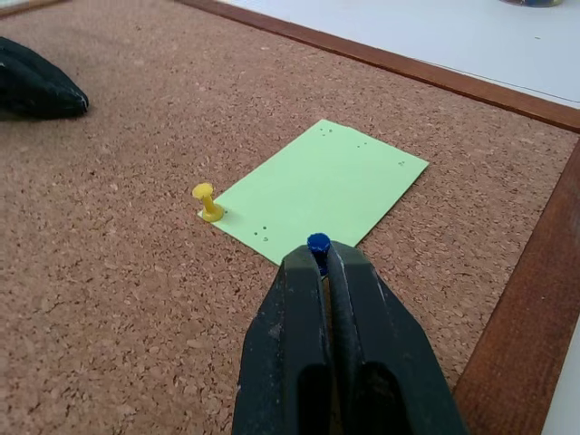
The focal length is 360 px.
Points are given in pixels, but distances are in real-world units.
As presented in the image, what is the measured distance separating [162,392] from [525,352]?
0.091 m

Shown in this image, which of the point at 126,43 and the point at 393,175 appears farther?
the point at 126,43

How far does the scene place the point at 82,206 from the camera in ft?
0.423

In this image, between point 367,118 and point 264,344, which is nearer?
point 264,344

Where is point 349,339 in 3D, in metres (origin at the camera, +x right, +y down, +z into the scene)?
(0.012, 0.023, 0.067)

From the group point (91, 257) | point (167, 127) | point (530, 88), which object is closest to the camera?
point (91, 257)

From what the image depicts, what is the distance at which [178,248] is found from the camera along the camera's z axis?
0.115 m

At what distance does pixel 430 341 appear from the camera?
93 millimetres

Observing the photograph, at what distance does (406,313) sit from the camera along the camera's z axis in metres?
0.071

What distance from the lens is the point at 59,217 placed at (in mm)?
125

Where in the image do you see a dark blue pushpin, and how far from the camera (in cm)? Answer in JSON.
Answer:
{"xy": [317, 243], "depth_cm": 9.8}

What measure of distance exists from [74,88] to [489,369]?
196mm

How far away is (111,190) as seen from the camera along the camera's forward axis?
0.134m

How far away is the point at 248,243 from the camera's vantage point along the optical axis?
0.116m

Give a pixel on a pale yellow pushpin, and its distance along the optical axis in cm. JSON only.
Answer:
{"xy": [207, 202], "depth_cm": 11.8}

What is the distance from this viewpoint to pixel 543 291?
0.100m

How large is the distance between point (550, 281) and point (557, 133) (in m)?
0.088

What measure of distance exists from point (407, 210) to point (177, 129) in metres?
0.106

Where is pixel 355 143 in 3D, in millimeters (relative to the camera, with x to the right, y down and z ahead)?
(30, -32, 151)
